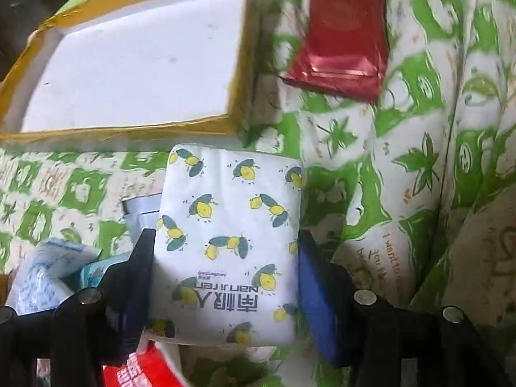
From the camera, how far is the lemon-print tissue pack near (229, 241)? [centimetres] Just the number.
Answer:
10.5
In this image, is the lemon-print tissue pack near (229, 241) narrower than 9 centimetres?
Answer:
Yes
